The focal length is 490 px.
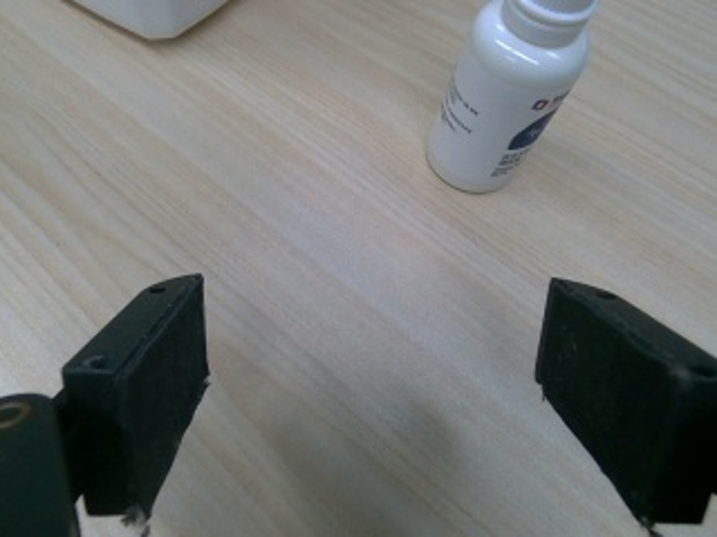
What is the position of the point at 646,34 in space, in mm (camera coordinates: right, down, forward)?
(124, -101, 218)

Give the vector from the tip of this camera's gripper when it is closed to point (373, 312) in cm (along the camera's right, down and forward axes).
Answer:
(0.3, 0.6, 3.0)

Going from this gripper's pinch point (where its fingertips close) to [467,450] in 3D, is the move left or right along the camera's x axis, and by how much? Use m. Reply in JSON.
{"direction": "right", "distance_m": 0.027}

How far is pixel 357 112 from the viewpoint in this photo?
0.574ft

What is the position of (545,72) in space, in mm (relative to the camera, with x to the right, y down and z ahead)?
(45, -48, 122)

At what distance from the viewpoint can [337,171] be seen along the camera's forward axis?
0.533 ft

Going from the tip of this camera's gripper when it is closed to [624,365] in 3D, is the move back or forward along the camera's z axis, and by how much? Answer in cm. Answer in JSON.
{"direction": "back", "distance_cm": 3.6}

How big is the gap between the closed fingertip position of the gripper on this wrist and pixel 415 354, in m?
0.04

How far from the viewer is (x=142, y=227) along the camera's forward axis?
0.469ft

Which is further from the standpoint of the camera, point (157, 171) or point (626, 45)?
point (626, 45)

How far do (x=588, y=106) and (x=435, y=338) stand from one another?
0.387 feet

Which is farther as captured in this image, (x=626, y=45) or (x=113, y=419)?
(x=626, y=45)

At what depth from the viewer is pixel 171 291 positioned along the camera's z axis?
0.08m

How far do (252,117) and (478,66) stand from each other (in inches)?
3.09

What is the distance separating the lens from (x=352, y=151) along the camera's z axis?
167 millimetres

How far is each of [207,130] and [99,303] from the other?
0.07 m

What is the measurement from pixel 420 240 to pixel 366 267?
2.0 cm

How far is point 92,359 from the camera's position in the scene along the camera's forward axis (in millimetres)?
62

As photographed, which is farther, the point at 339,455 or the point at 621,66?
the point at 621,66

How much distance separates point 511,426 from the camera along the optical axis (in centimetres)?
13.4

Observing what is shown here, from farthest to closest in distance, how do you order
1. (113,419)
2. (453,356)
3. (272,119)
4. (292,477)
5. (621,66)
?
(621,66) > (272,119) > (453,356) > (292,477) > (113,419)

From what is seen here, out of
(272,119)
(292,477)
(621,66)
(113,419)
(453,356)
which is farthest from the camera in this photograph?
(621,66)

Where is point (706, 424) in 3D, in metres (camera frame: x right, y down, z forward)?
(0.046, 0.020, 0.067)

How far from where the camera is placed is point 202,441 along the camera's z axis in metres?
0.12

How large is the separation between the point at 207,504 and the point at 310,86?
5.51 inches

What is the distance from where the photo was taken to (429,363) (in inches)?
5.43

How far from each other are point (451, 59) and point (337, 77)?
48 mm
